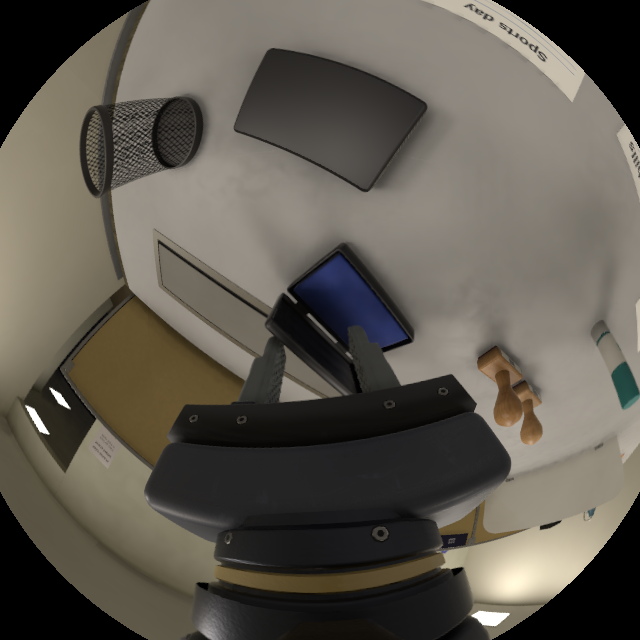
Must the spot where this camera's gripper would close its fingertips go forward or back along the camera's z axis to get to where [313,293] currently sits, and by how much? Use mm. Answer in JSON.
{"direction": "forward", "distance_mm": 33}

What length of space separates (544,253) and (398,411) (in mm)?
176

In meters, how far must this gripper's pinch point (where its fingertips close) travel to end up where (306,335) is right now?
0.029

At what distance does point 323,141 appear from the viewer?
10.0cm

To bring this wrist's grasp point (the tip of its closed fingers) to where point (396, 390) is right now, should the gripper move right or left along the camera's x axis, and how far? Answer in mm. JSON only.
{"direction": "right", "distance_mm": 30}

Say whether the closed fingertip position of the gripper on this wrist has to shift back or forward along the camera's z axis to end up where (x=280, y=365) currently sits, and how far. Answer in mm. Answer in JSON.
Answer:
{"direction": "back", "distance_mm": 25}

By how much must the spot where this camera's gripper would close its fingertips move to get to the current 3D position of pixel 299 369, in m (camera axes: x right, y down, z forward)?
(-0.028, 0.056, 0.155)

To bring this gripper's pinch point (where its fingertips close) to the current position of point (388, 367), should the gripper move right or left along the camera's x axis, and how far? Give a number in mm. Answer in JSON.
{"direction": "right", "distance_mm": 38}

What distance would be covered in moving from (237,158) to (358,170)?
11.2 cm

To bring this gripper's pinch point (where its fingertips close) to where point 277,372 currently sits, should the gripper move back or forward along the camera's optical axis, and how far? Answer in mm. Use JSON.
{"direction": "back", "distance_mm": 36}

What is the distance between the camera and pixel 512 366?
0.161 metres

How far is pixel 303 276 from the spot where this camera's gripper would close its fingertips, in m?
0.060

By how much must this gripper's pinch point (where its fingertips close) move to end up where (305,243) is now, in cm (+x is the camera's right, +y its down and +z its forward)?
(-1.0, -8.3, 1.8)

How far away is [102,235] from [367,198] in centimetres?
290.2

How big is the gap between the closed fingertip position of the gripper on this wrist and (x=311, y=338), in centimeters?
3.3

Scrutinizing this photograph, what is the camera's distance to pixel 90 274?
1.504m

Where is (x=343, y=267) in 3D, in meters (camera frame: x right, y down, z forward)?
(0.018, -0.041, 0.168)

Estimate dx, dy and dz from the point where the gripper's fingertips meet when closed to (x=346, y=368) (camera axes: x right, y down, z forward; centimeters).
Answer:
(3.0, 3.2, 5.4)

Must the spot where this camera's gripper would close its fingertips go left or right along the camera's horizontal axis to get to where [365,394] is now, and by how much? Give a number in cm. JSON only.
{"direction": "right", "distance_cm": 1.9}

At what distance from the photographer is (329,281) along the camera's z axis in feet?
0.596
